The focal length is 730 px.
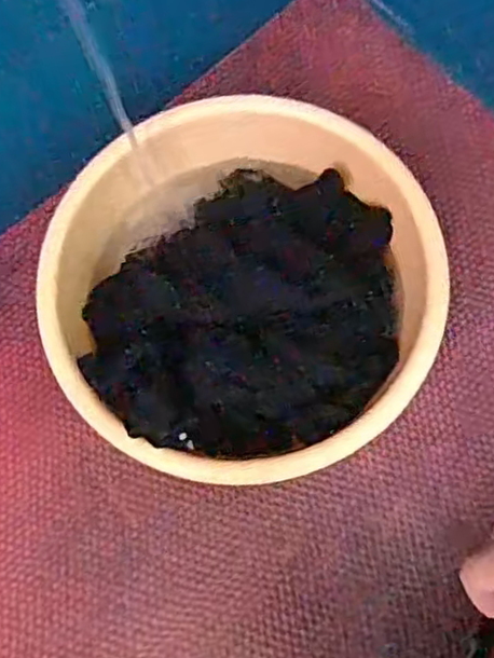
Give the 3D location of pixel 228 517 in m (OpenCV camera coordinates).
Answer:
(-0.019, 0.187, 0.733)

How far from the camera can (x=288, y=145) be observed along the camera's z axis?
74.2 cm

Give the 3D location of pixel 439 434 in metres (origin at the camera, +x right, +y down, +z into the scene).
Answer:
(0.198, 0.108, 0.752)

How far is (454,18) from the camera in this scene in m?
0.781

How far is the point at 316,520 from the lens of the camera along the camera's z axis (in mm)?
723

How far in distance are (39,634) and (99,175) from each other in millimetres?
450

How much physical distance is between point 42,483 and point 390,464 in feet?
1.188

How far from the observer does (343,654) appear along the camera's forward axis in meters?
0.691

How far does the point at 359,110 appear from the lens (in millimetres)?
878

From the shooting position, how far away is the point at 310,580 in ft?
2.333

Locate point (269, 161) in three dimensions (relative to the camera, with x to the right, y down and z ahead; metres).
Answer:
(0.023, -0.174, 0.756)

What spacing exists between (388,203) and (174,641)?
0.469 meters

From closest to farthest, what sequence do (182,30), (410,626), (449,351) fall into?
(410,626) < (449,351) < (182,30)

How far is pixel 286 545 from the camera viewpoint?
2.363 feet

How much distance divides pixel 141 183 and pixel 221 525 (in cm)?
35.3

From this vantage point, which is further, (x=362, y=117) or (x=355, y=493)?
(x=362, y=117)

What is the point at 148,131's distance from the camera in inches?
28.87

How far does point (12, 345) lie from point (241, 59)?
429 millimetres

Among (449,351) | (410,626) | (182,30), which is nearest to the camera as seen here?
(410,626)

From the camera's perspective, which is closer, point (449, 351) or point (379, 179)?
point (379, 179)

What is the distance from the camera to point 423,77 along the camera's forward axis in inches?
33.08

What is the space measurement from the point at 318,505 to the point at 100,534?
22.3 centimetres

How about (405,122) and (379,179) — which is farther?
(405,122)
